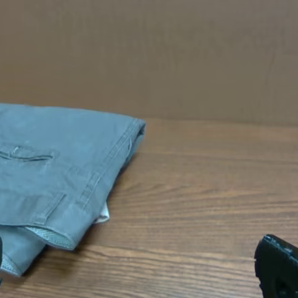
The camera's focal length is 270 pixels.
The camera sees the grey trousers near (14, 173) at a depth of 311mm.
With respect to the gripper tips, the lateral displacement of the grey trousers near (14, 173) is 135mm to the left.
